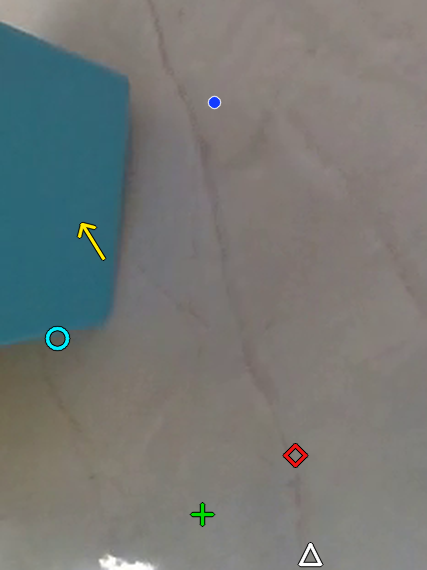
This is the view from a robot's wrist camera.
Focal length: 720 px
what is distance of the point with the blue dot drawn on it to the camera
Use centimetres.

Approximately 9.2 centimeters.

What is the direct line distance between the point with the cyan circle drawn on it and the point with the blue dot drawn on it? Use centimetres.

Approximately 3.7 centimeters.

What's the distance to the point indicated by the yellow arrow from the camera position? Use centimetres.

Approximately 8.7 centimeters.

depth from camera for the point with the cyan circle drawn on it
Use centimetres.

Approximately 9.7 centimeters.

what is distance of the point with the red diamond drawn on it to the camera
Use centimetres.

Approximately 8.4 centimeters.

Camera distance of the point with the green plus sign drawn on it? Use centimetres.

Approximately 8.8 centimeters.

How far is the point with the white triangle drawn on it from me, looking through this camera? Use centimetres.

Approximately 8.3 centimeters.

